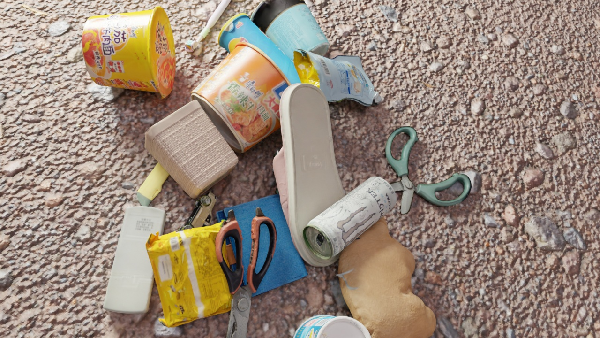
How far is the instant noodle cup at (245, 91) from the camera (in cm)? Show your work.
Edges: (218, 64), (273, 132)
Actual span across the view ≈ 13.7 cm
Apparent span = √((273 - 218)² + (132 - 64)²) = 87 px
Focal length ≈ 430 px
Distance = focal length · actual span / apparent span = 430 · 13.7 / 87 = 67.7 cm
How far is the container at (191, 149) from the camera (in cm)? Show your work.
Edges: (166, 117), (215, 184)
Actual span across the view ≈ 12.5 cm
Apparent span = √((215 - 166)² + (184 - 117)²) = 83 px
Distance = focal length · actual span / apparent span = 430 · 12.5 / 83 = 64.8 cm
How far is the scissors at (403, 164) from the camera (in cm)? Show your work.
Edges: (406, 126), (406, 213)
Actual span across the view ≈ 15.1 cm
Apparent span = 213 - 126 = 87 px
Distance = focal length · actual span / apparent span = 430 · 15.1 / 87 = 74.6 cm
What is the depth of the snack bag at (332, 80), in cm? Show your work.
Edges: (294, 50), (381, 101)
Actual span across the view ≈ 17.3 cm
Apparent span = √((381 - 294)² + (101 - 50)²) = 101 px
Distance = focal length · actual span / apparent span = 430 · 17.3 / 101 = 73.7 cm
